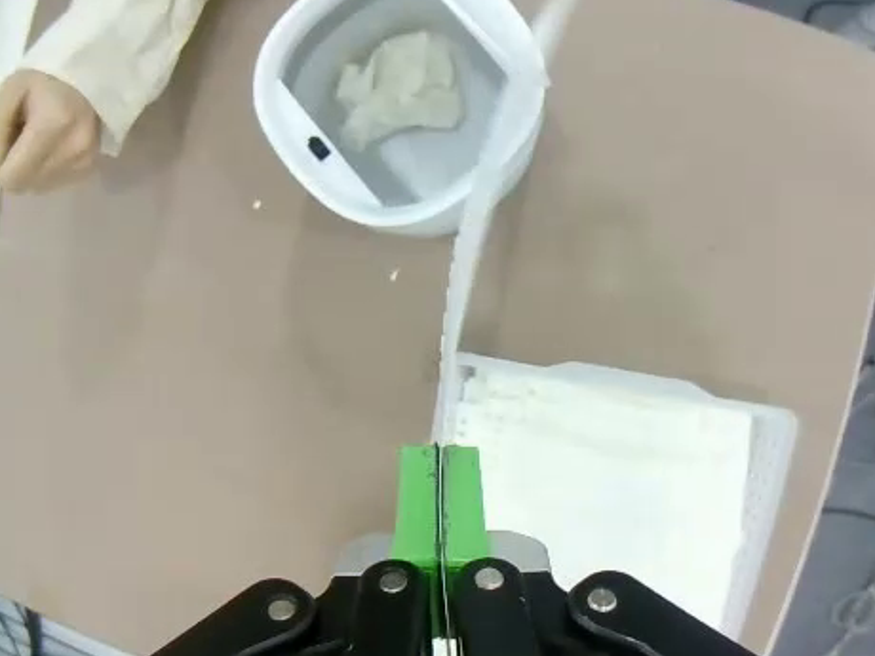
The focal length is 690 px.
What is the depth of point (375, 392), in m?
0.461
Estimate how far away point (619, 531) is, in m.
0.433
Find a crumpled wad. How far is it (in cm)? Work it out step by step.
Position in the image: (400, 84)
Edge pixels: (336, 102), (459, 73)
Span in pixels = sqrt((459 - 336)^2 + (102 - 73)^2) = 126 px
True span ≈ 7.9 cm
Depth = focal length * true span / span in pixels = 690 * 7.9 / 126 = 43.3 cm
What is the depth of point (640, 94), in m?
0.441
